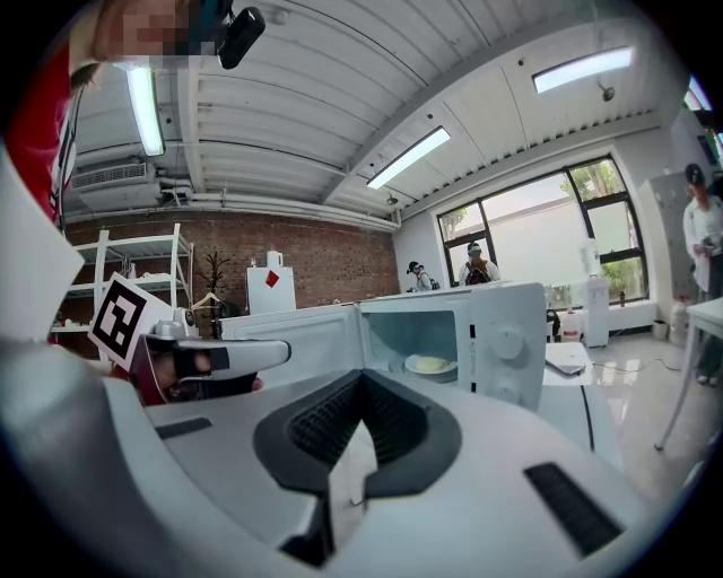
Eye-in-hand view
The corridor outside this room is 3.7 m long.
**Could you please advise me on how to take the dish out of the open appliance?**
Grip it gently by the rim and keep it level so that the food on it doesn't slide off.

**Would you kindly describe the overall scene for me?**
This is a bright indoor room with a brick wall, white shelving, ceiling lights and a large window. In the foreground, a gripper with dark jaws is in front of an open white microwave with a dish inside. Several people can be seen around the room.

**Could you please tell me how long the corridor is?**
3.7 m

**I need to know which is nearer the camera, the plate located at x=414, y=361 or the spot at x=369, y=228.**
plate located at x=414, y=361

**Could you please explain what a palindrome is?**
A palindrome is a word or phrase that reads the same forwards and backwards, such as "level".

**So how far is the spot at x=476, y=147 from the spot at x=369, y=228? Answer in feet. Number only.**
7.8

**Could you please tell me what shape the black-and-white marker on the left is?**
The marker is square and appears tilted.

